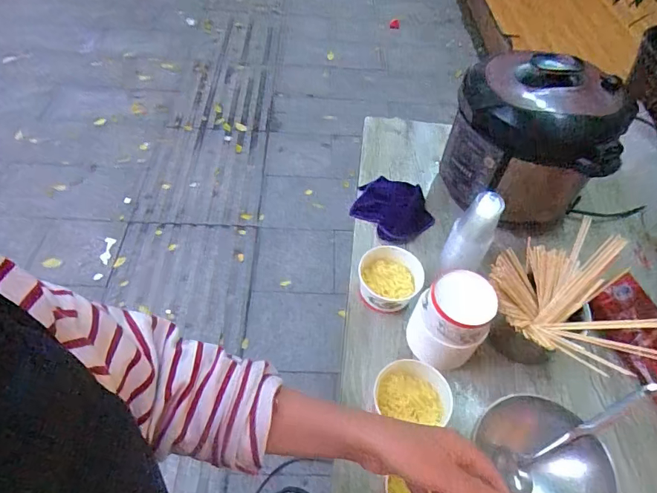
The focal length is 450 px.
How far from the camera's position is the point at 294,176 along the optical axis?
7.052 ft

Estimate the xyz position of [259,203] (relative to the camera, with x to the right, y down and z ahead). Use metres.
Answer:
(-0.309, -0.194, 2.017)

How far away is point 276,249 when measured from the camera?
1.838 m

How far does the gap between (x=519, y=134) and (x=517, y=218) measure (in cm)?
18.4

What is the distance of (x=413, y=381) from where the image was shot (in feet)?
2.175

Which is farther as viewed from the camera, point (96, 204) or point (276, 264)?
point (96, 204)

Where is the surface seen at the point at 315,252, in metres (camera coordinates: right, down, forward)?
(-0.053, 0.026, 1.836)

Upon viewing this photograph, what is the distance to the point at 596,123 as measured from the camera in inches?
28.83

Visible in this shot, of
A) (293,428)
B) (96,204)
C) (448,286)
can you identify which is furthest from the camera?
(96,204)

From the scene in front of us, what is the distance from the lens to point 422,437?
37.5cm

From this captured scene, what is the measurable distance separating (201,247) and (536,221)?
1.343 meters

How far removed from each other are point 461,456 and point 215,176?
197.8cm

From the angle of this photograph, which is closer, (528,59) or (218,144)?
(528,59)

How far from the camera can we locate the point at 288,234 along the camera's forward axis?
6.215ft

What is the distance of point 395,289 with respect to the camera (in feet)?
2.555

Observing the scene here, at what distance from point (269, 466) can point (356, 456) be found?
42.91 inches

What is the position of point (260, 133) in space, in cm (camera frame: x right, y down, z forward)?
(-34.7, -57.8, 231.0)

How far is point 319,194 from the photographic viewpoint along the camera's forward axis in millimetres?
2088

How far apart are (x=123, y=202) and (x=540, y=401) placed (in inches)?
73.71

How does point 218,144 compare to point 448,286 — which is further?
point 218,144

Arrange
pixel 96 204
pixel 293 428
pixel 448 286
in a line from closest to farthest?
pixel 293 428 < pixel 448 286 < pixel 96 204

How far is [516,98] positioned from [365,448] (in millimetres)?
664

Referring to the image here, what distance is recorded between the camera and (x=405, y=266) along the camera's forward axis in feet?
2.612
